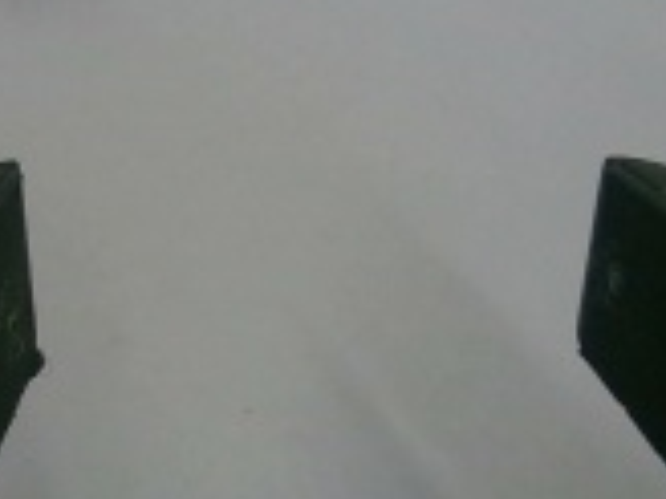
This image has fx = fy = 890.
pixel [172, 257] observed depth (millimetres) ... 212
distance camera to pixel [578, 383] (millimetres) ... 180
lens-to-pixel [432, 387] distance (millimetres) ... 184
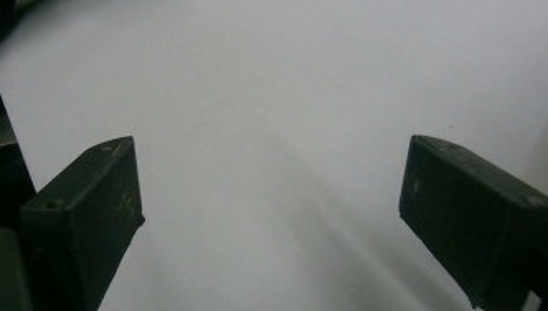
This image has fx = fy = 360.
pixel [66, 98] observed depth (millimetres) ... 252
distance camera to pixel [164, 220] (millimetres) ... 177
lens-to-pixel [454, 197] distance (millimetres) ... 87
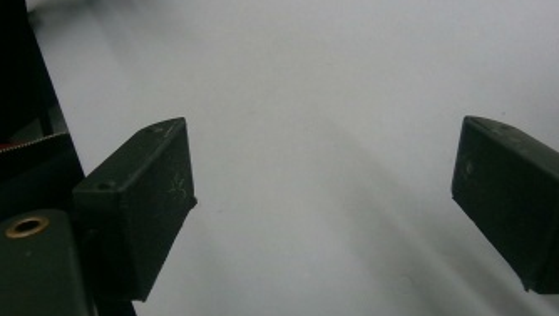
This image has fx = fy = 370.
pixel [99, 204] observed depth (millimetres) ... 71
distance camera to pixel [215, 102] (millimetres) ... 227
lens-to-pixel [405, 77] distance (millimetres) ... 188
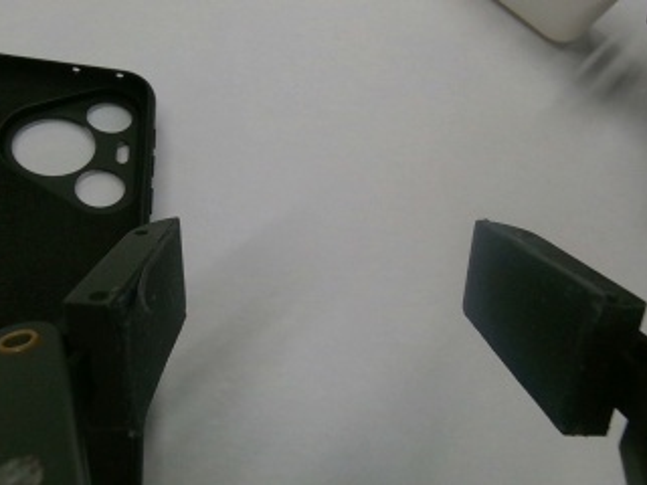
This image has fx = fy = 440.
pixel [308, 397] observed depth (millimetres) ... 151
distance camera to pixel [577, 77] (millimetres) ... 338
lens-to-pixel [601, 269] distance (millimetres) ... 241
